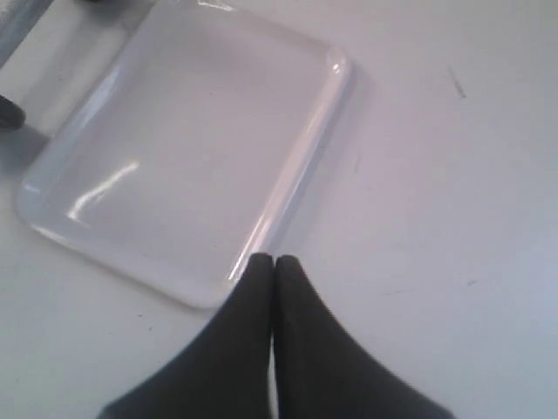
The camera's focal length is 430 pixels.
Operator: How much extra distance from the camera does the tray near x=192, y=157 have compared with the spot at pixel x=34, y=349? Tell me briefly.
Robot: Estimated 7.4 centimetres.
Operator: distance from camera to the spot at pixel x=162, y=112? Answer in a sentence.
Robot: It's 40.7 centimetres away.
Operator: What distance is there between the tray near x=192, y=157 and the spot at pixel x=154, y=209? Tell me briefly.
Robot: Somewhere around 5.8 centimetres.
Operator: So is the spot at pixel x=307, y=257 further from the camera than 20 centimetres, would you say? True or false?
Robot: True
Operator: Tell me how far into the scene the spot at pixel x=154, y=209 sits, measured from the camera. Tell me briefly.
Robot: About 36.4 centimetres from the camera.
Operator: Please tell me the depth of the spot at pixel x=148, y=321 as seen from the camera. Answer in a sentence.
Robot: The spot at pixel x=148, y=321 sits about 32.5 centimetres away.
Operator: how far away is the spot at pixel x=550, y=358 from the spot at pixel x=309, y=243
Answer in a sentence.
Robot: I get 20.0 centimetres.
